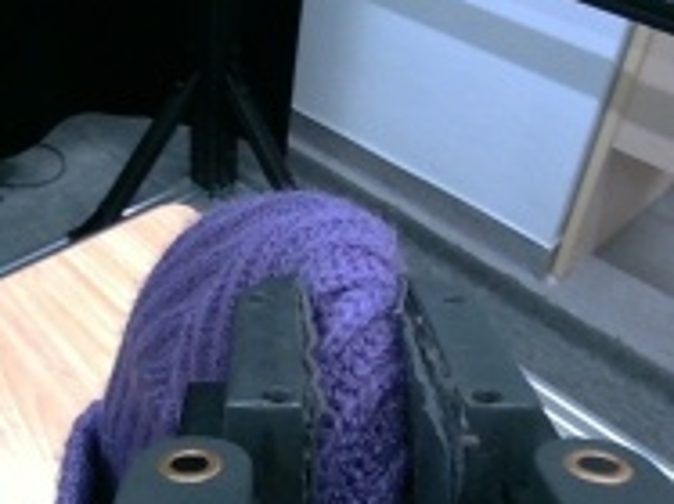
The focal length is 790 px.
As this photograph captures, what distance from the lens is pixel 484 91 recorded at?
1594 mm

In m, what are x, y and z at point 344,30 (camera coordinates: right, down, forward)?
(0.013, -0.492, 1.777)

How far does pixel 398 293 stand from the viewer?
120 millimetres

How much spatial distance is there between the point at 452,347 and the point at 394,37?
167.3 centimetres

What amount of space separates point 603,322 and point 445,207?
0.420m

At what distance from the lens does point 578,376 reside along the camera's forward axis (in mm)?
1453

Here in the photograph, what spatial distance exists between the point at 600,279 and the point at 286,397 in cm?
169.4

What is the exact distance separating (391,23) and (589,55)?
445 millimetres

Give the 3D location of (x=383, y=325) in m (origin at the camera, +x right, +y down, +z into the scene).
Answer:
(0.006, 0.010, 0.107)

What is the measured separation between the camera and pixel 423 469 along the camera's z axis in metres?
0.086

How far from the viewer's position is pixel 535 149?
61.85 inches

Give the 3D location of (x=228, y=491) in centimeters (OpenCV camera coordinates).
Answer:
(-0.9, 2.0, 6.5)

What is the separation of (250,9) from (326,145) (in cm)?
51.1

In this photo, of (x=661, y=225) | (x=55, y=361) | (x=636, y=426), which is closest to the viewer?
(x=55, y=361)

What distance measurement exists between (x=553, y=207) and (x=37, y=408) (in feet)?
4.075

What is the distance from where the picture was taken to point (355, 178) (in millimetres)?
1903

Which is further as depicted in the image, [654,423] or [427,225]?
[427,225]

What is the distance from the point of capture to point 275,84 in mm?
1567

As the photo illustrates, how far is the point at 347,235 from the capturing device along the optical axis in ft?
0.436

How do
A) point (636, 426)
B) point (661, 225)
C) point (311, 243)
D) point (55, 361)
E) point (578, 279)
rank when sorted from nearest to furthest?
point (311, 243) < point (55, 361) < point (636, 426) < point (578, 279) < point (661, 225)

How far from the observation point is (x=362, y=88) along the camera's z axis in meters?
1.818

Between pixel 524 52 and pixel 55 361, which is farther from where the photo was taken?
pixel 524 52

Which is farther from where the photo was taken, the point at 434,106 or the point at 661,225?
the point at 661,225
